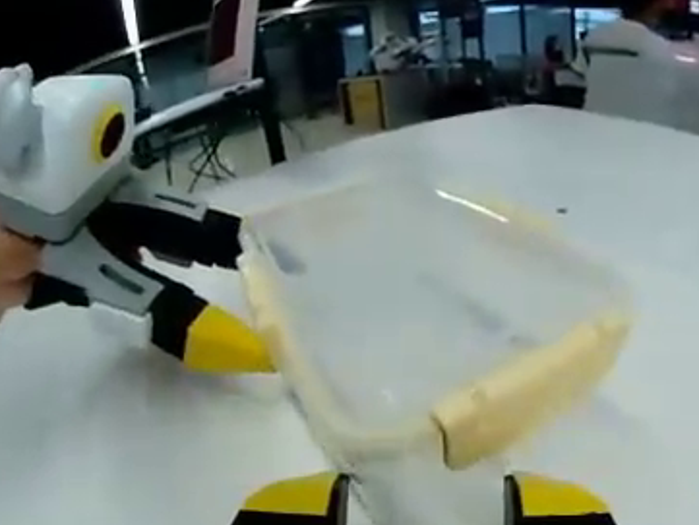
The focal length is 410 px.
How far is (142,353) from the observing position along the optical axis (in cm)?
25.9

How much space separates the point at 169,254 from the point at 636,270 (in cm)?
30.1

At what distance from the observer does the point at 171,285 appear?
180 millimetres

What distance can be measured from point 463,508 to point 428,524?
0.046 feet

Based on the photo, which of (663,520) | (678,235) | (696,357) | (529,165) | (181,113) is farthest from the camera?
(181,113)

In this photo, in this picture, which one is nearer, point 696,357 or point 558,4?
point 696,357

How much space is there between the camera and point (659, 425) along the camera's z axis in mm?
126

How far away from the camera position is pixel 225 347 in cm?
17.6

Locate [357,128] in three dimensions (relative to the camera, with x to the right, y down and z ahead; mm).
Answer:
(60, -1674, 4963)

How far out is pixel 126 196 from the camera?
0.694ft

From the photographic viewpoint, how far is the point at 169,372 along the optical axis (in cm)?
23.3

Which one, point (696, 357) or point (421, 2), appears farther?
point (421, 2)

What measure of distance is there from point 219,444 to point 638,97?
126.4 centimetres

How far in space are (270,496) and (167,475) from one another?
109mm

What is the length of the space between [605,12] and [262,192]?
192.29 inches

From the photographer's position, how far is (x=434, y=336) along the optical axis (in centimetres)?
19.4

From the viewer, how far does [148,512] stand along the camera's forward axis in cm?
14.4

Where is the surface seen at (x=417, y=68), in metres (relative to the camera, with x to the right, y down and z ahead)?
(0.776, -2.483, 4.771)

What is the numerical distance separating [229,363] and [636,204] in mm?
368

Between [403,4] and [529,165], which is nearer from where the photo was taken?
[529,165]

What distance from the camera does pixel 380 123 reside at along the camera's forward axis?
16.040ft

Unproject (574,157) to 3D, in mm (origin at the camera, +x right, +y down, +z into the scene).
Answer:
(289, -145, 470)

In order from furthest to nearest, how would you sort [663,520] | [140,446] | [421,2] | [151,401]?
[421,2] → [151,401] → [140,446] → [663,520]
